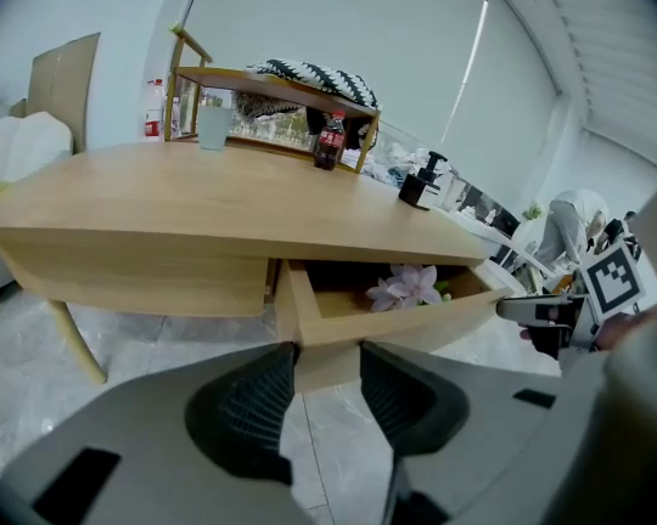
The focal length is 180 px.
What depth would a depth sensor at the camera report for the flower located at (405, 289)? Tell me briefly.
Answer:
About 22.3 centimeters from the camera.
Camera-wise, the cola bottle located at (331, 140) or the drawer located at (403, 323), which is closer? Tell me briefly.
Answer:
The drawer, by the look of it.
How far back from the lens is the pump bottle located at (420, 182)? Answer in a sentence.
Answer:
I'd say 37.8 centimeters.
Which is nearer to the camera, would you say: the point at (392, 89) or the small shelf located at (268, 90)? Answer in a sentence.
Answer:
The small shelf located at (268, 90) is in front.
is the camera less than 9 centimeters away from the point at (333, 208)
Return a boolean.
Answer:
False
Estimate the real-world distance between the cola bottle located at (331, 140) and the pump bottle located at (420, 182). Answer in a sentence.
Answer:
It's about 24.4 centimeters.
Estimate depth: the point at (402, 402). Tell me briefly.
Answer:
Close to 6.6 centimeters.
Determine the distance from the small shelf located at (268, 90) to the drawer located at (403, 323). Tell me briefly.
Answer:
Close to 76.5 centimeters.
